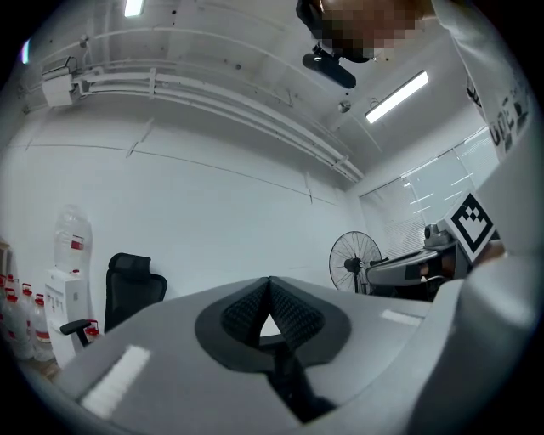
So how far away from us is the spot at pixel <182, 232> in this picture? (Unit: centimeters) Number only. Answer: 100.3
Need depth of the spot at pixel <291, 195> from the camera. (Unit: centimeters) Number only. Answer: 190.5
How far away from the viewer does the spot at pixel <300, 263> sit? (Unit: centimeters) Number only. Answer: 153.5
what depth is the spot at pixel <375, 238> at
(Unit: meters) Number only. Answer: 2.262
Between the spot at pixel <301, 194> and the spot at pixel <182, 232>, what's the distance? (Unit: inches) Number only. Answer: 67.5
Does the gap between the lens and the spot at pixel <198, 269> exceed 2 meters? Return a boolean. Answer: false
